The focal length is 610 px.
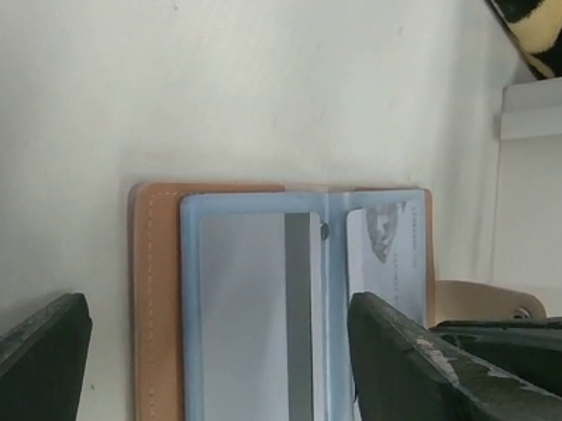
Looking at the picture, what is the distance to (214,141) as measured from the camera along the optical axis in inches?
7.24

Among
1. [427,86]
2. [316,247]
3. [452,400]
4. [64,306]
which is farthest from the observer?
[427,86]

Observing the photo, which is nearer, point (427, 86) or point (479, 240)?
point (427, 86)

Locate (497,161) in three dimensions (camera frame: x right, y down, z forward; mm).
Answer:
(114, -26, 336)

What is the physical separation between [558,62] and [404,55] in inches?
5.90

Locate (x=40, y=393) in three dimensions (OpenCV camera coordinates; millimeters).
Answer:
(-43, 33, 105)

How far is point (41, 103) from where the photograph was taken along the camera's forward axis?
5.58 inches

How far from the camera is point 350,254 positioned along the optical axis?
0.704 ft

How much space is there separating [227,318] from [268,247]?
26 millimetres

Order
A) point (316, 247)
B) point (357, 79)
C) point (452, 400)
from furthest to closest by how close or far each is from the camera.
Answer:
1. point (357, 79)
2. point (316, 247)
3. point (452, 400)

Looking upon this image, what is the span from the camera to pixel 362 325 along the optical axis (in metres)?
0.13

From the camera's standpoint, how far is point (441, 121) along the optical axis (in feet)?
0.95

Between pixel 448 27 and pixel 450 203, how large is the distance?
0.08 meters

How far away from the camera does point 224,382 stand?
0.17 meters

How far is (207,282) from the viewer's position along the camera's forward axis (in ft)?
0.55

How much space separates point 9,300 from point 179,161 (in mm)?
62

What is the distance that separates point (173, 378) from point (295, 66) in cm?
11.3

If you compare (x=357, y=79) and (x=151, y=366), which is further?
(x=357, y=79)

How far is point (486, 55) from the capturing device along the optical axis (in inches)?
12.91

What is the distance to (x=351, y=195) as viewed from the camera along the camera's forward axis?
8.57 inches

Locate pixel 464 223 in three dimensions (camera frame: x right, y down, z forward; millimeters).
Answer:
(88, 6, 306)

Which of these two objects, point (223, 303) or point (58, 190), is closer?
point (58, 190)

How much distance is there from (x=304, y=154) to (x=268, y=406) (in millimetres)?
86
